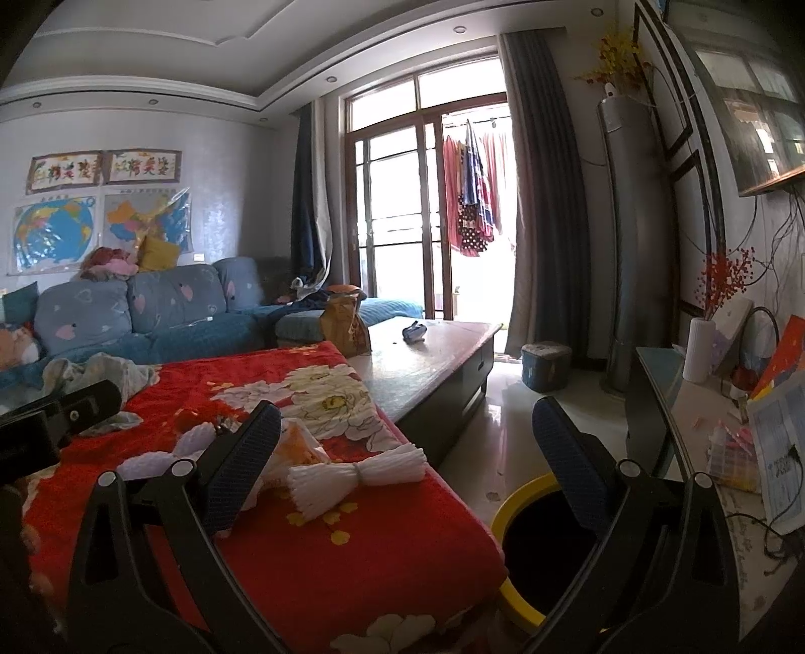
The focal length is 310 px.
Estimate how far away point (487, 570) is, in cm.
17.9
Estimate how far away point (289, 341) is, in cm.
218.3
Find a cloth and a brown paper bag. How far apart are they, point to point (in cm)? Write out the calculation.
Cloth: at (401, 550), depth ~ 20.0 cm
Brown paper bag: at (342, 323), depth ~ 123.4 cm
Offset across the image ~ 29.7 cm
Depth offset = 123.4 - 20.0 = 103.4 cm
Distance = sqrt(offset across the image**2 + depth offset**2) = sqrt(29.7**2 + 103.4**2) = 107.6 cm
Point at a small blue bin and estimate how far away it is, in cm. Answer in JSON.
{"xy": [546, 361], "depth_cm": 170.0}
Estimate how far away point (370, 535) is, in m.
0.219
